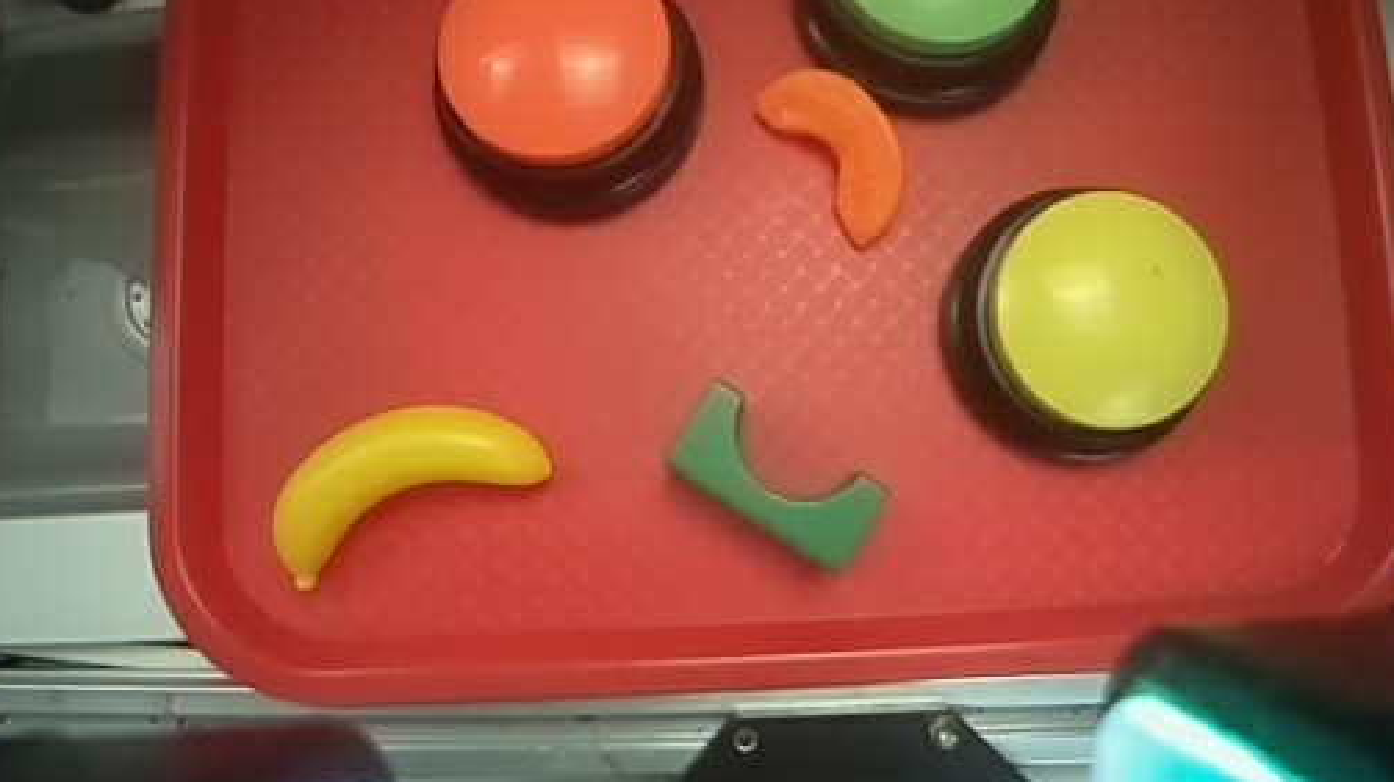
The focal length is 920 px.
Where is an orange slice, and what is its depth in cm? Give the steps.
Position in the image: (843, 151)
Endpoints: (789, 72), (893, 213)
Apparent span = sqrt((893 - 789)**2 + (213 - 72)**2) = 175 px
Actual span ~ 5.5 cm
Depth = focal length * actual span / apparent span = 920 * 5.5 / 175 = 28.9 cm
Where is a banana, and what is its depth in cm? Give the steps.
Position in the image: (400, 472)
Endpoints: (273, 534), (514, 422)
Apparent span = sqrt((514 - 273)**2 + (534 - 422)**2) = 266 px
Actual span ~ 8.1 cm
Depth = focal length * actual span / apparent span = 920 * 8.1 / 266 = 28.0 cm
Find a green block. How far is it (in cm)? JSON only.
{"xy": [766, 508], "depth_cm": 26.5}
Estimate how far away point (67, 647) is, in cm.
28.5
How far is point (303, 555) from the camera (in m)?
0.27
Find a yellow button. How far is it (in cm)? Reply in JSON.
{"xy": [1112, 314], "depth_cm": 26.2}
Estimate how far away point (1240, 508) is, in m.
0.29
